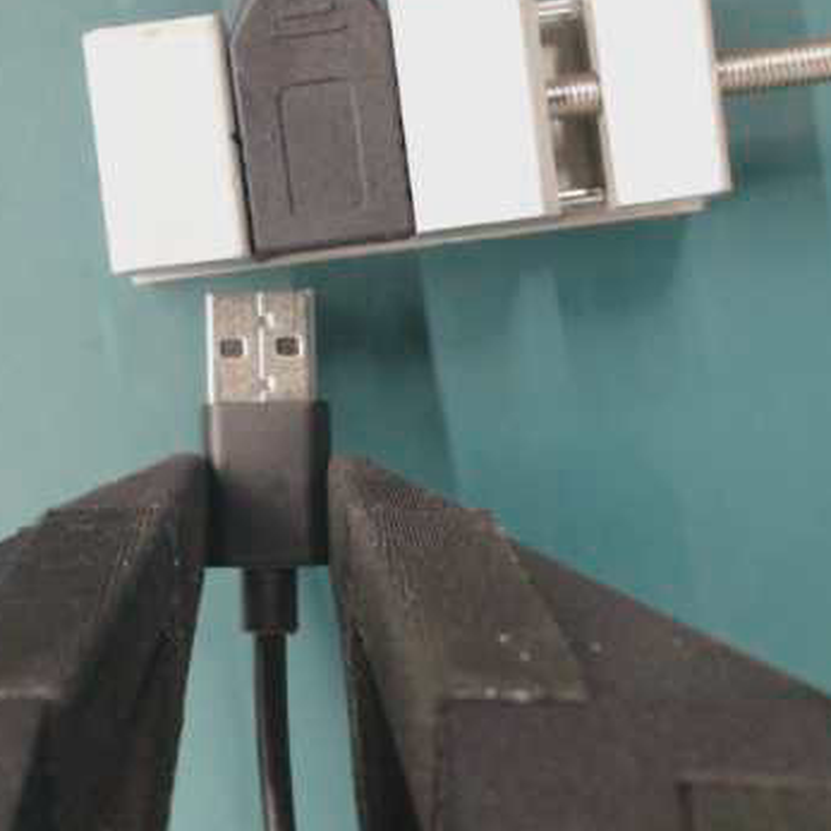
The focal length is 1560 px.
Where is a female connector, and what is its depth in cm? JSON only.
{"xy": [329, 99], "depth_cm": 14.8}
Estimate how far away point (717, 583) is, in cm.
16.9
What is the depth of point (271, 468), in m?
0.164
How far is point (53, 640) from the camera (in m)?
0.094
